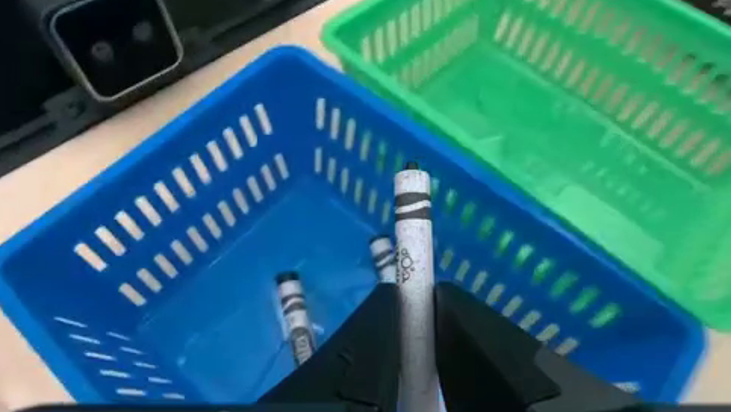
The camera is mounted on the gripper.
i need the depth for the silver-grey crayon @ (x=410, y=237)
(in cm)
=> Around 10.9 centimetres.
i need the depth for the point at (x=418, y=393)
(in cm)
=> Around 9.6 centimetres.
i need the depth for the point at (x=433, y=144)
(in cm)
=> Around 14.5 centimetres.
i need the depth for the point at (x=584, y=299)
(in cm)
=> Around 13.8 centimetres.
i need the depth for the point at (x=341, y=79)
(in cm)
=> Around 15.8 centimetres.
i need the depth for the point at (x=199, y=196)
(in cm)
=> Around 16.6 centimetres.
